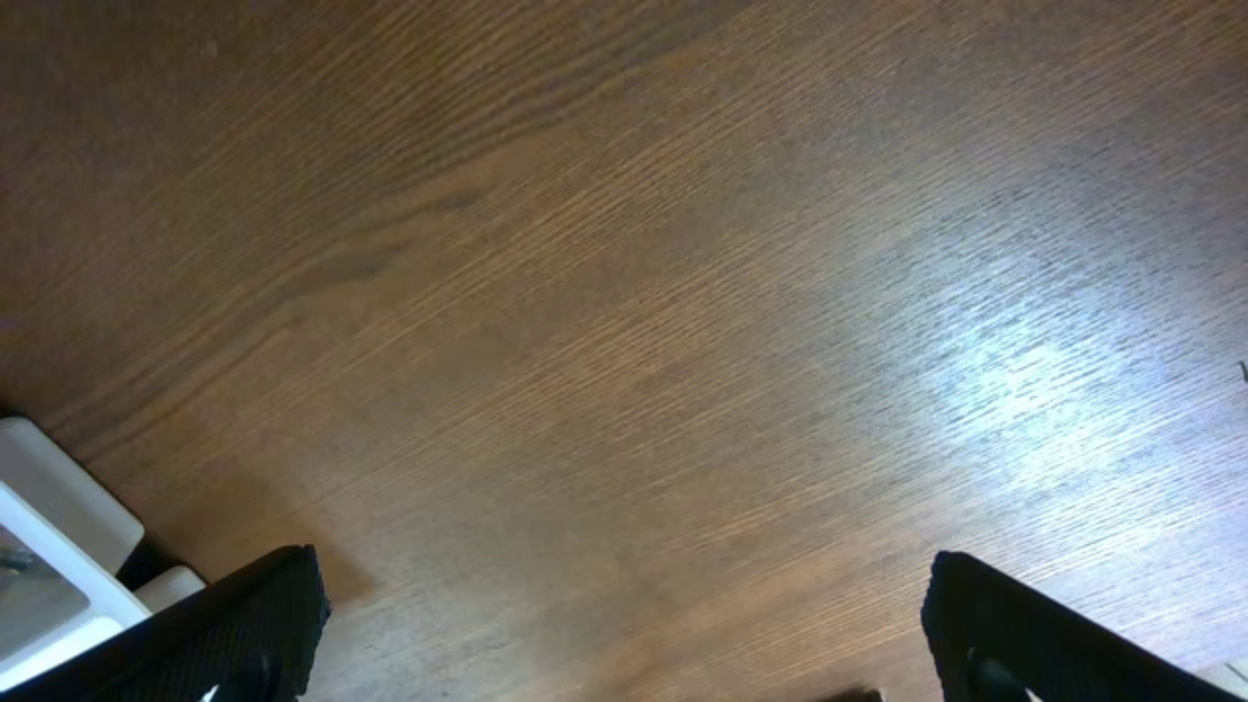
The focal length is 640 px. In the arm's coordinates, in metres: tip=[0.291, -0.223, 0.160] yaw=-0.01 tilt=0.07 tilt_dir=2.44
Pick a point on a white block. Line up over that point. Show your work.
White block: pixel (61, 521)
Spot straight below the gripper: (644, 277)
Gap right in the picture ≈ -0.260 m
Gap up in the picture ≈ -0.113 m
Picture right, in the arm's axes = (cos(yaw), sin(yaw)) = (cos(-0.01), sin(-0.01)) = (1.000, -0.010)
Picture up, in the arm's axes = (-sin(yaw), cos(yaw)) = (0.010, 1.000)
Move = gap right × picture right + gap up × picture up = -0.260 × (1.000, -0.010) + (-0.113) × (0.010, 1.000) = (-0.261, -0.110) m
New position = tip + move = (0.291, -0.223) + (-0.261, -0.110) = (0.030, -0.333) m
Distance to move = √((-0.261)² + (-0.110)²) = 0.283 m
Lined up before the move (within 0.02 m)? 0.283 ≥ 0.02, so no
